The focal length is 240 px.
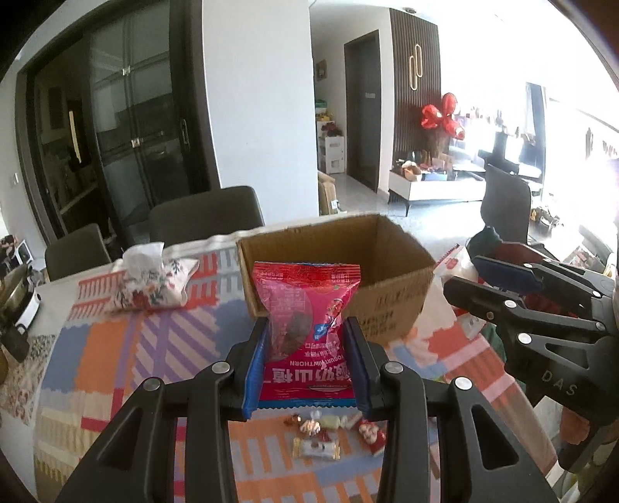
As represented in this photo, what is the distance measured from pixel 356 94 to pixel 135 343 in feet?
11.710

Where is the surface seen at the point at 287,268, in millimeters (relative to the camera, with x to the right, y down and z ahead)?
(-10, 3, 123)

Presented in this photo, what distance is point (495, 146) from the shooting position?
2.292 meters

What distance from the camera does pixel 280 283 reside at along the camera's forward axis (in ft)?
0.382

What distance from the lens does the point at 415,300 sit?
28.9cm

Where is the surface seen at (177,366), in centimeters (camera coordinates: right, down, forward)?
(-21.2, 17.0, 32.3)

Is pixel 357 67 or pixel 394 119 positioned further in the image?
pixel 357 67

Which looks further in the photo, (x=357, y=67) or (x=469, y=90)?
(x=357, y=67)

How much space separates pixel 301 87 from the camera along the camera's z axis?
3.539ft

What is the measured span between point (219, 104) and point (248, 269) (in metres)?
1.149

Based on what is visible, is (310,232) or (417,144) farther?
(417,144)

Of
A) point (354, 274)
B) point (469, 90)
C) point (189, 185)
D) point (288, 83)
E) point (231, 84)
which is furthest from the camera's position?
point (469, 90)

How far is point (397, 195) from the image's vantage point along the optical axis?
2.336 metres

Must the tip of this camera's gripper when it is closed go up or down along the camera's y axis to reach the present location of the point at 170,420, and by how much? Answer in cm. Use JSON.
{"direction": "down", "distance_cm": 2.0}

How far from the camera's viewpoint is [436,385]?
68mm

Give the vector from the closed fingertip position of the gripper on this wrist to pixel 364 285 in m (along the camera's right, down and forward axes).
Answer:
(0.111, 0.008, 0.319)

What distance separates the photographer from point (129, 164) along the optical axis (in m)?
1.097

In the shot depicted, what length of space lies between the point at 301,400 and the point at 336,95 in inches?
158.65

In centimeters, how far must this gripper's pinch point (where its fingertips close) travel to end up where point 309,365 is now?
3.6

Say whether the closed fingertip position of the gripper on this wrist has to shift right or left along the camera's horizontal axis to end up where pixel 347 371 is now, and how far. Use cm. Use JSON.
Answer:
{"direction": "right", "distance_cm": 1.9}

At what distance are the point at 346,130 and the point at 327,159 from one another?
55.5 centimetres

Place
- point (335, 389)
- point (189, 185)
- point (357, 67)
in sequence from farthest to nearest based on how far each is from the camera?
1. point (357, 67)
2. point (189, 185)
3. point (335, 389)

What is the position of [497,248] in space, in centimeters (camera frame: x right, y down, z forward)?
(49.9, -3.9, 47.5)

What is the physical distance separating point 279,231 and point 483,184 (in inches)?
125.91

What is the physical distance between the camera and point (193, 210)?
66.0cm

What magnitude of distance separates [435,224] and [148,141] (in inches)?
98.99

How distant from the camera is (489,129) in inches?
85.20
